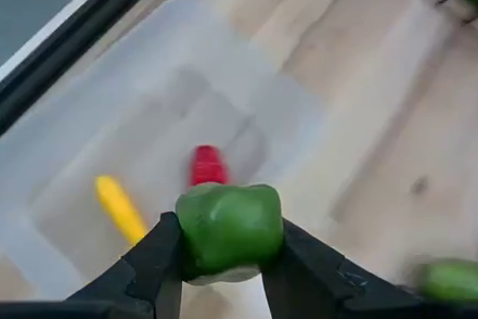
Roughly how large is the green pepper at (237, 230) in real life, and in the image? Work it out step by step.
Real span ≈ 2.5 cm
Opposite edges: (183, 235), (282, 227)
Span in the image = √((282 - 183)² + (235 - 227)²) = 99 px
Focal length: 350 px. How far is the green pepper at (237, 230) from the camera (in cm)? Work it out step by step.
Distance = focal length · real span / span in the image = 350 · 2.5 / 99 = 8.8 cm
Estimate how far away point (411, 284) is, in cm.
25.7
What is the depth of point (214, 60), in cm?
28.8
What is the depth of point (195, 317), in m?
0.24
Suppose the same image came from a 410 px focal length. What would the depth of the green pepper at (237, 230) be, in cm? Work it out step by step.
Distance = focal length · real span / span in the image = 410 · 2.5 / 99 = 10.4 cm
